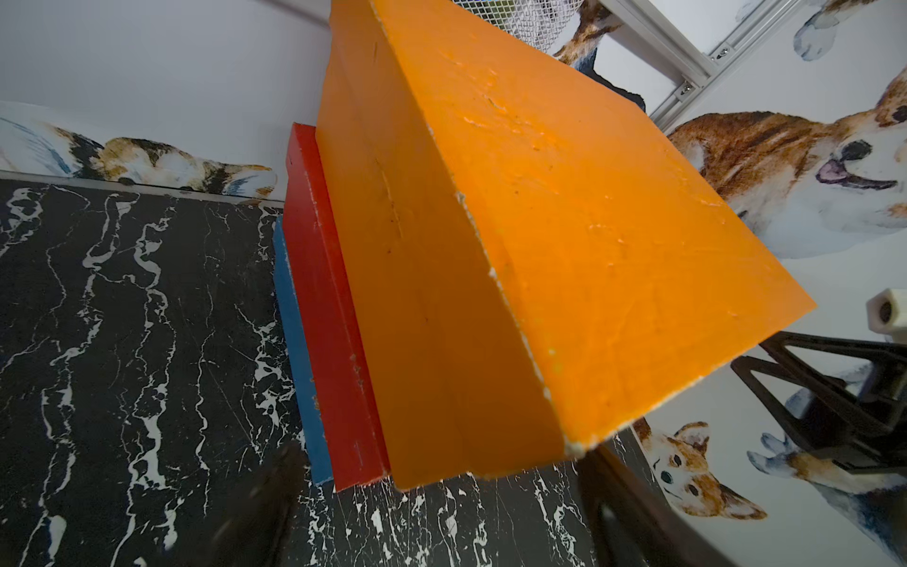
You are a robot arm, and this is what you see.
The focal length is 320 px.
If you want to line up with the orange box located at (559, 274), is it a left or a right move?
right

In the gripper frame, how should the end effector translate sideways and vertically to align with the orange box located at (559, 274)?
right: 37mm / up: 43mm

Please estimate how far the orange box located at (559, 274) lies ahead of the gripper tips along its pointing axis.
29mm

